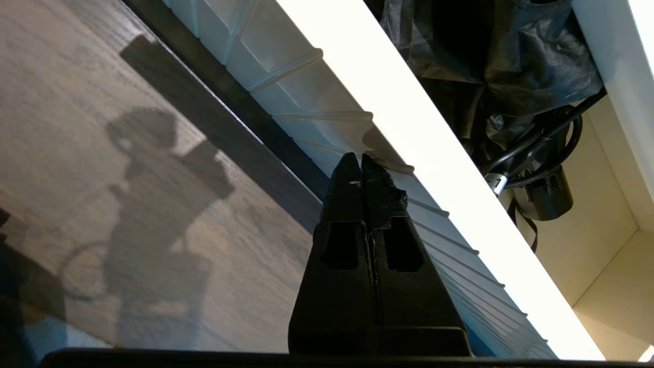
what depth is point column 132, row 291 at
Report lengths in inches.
about 18.6 inches
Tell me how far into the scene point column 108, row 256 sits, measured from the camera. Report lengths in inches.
about 17.9 inches
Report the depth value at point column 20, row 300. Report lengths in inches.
about 16.3 inches
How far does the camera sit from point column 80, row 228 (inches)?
about 17.2 inches
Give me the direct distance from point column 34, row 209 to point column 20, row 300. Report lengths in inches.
about 4.6 inches
